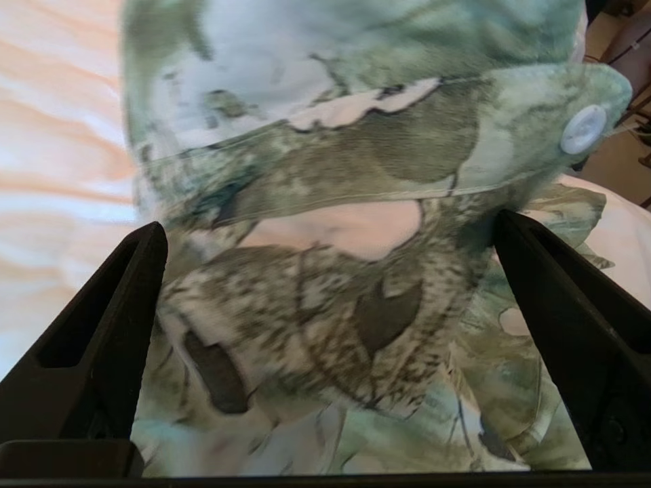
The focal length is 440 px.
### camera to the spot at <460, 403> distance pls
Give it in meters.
About 0.22 metres.

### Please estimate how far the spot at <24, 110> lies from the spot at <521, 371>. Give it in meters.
About 0.38 metres.

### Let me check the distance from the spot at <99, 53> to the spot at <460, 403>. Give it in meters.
About 0.39 metres.

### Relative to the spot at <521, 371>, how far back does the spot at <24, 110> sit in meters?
About 0.05 metres.

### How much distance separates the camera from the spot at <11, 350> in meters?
About 0.22 metres.

